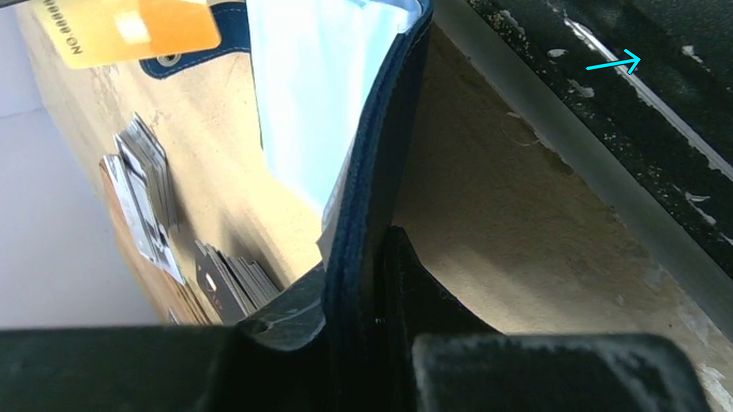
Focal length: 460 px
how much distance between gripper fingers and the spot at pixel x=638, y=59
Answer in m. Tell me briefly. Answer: Approximately 0.092 m.
